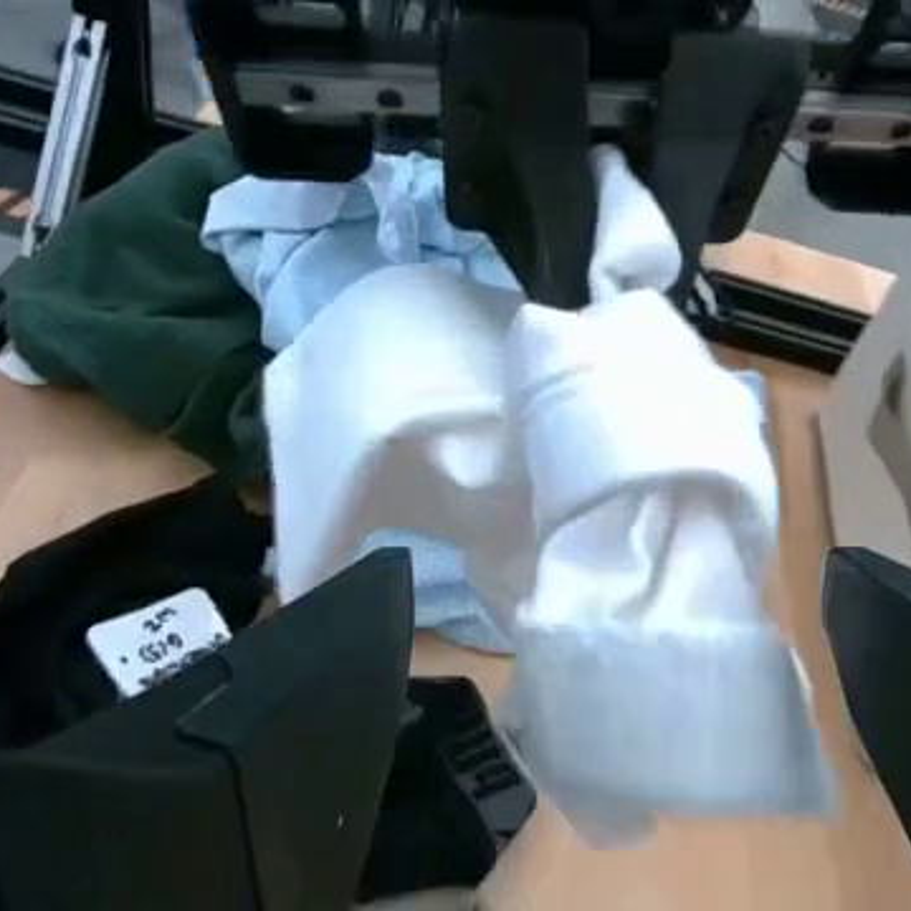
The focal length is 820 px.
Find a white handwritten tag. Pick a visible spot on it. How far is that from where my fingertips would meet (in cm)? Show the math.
Where the fingertips would meet: at (613, 592), depth ≈ 10.9 cm
White handwritten tag: at (145, 644), depth ≈ 31.2 cm
Ahead = object depth − fingertip depth = 31.2 − 10.9 = 20.3 cm
Right of the fingertips ≈ -15.9 cm
Down from the fingertips ≈ 5.5 cm
Total distance = √(ahead² + right² + down²) = √(20.3² + (-15.9)² + 5.5²) = 26.4 cm
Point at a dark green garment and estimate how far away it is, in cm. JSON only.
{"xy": [135, 317], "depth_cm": 40.7}
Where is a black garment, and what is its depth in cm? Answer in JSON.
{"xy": [178, 542], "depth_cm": 35.1}
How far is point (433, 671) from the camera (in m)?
0.407
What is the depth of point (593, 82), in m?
0.186
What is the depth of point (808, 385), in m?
0.664
